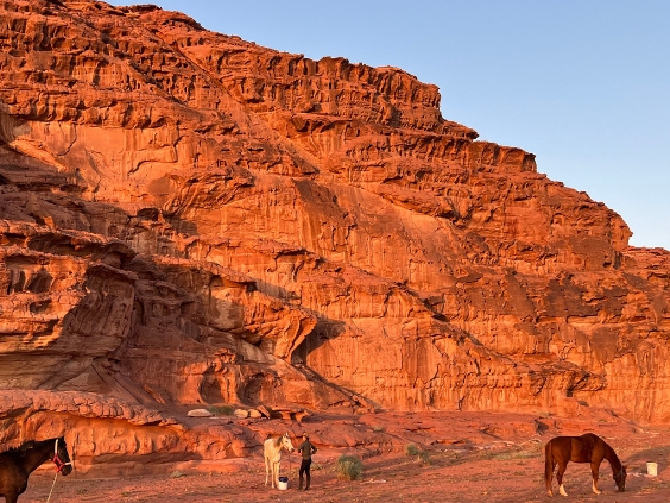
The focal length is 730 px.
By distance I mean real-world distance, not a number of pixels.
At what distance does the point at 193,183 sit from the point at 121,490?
28.4 meters

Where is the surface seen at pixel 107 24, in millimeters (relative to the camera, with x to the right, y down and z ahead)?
(-16832, -16785, 53253)

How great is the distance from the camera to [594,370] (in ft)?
168

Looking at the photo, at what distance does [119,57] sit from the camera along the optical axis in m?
49.8

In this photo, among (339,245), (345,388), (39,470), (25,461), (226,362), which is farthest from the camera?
(339,245)

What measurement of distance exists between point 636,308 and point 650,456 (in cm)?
3094

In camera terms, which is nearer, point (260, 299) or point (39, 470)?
point (39, 470)

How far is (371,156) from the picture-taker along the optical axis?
54.6 meters

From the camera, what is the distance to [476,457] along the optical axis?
91.7 feet

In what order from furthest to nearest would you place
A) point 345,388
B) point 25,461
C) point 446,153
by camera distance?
point 446,153, point 345,388, point 25,461

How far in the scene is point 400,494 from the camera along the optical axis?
688 inches

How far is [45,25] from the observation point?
46267 mm

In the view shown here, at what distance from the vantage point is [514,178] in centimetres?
5997

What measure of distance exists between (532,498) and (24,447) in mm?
10237

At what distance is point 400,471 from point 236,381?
11.5 metres

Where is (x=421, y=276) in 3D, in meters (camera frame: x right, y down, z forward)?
(5.64, 1.66, 48.85)

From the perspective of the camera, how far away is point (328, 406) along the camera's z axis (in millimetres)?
35903

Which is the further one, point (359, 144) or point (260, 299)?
point (359, 144)

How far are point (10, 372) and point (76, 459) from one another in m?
4.27

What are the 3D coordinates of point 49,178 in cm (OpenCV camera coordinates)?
(-1628, -414, 4063)

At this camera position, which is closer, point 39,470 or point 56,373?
point 39,470

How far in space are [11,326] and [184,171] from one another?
24.1 m

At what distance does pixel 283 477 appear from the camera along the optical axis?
17.9m
